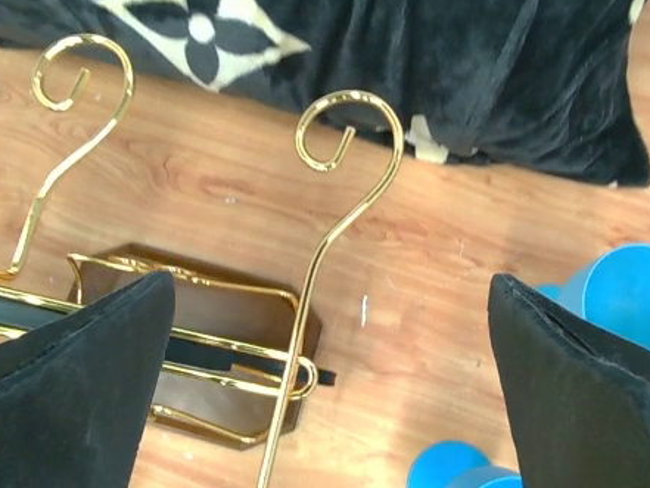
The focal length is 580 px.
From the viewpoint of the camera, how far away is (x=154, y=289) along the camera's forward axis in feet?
0.456

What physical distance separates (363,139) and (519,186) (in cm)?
15.1

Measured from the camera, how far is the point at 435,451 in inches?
18.77

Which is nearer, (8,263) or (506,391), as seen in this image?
(506,391)

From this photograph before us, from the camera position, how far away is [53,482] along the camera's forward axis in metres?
0.095

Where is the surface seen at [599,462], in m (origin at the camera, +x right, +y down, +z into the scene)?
(0.041, 0.032, 0.084)

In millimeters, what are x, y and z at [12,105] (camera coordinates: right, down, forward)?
(-296, -132, 549)

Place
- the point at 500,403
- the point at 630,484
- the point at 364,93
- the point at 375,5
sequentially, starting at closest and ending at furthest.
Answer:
the point at 630,484 → the point at 375,5 → the point at 364,93 → the point at 500,403

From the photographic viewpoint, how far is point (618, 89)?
1.558ft

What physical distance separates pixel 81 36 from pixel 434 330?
363 mm

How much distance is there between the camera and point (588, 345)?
0.095 m

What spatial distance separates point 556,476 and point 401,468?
401mm

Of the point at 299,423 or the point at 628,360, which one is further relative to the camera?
the point at 299,423

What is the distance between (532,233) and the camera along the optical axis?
510 millimetres

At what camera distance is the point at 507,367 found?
0.134 meters

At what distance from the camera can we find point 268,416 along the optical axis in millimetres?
476

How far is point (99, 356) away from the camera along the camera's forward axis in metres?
0.110

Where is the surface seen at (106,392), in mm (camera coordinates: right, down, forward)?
(-42, 29, 114)

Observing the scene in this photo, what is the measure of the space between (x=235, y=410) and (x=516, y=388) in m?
0.384

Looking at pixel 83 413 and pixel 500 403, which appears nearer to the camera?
pixel 83 413

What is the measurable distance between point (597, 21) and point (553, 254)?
223 millimetres

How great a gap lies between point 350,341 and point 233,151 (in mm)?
203

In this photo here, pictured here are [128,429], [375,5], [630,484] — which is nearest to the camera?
[630,484]
